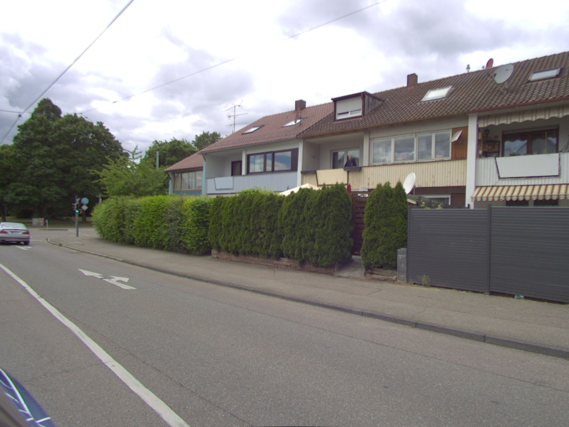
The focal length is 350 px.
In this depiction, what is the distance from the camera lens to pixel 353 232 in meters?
10.9

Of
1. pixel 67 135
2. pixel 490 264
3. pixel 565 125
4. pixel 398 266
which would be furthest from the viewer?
pixel 67 135

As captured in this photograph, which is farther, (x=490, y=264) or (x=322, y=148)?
(x=322, y=148)

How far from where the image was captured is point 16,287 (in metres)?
8.31

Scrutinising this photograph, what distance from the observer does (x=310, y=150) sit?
20575mm

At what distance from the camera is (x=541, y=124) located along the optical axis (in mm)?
13983

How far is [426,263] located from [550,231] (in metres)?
2.57

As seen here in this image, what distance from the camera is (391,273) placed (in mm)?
9125

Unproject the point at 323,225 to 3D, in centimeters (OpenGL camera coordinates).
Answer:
(115, -33, -1047)

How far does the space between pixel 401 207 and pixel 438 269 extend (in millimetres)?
1792

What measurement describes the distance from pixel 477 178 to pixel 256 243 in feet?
30.1

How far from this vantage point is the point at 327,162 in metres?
20.9

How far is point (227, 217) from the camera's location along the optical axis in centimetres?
1380

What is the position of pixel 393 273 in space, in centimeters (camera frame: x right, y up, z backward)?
(282, -150, -906)

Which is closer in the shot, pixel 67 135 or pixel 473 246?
pixel 473 246

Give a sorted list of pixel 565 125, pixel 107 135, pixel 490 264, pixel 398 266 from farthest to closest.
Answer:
pixel 107 135 → pixel 565 125 → pixel 398 266 → pixel 490 264

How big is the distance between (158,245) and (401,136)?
13179 mm

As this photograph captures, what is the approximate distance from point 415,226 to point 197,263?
8.22m

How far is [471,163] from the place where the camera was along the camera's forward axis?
14.1 metres

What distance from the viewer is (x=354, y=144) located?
19.7 meters

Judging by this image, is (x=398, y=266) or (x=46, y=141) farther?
(x=46, y=141)

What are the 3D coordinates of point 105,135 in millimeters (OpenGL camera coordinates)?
(-29457, 12502, -59310)

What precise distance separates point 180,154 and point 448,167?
48.4 metres
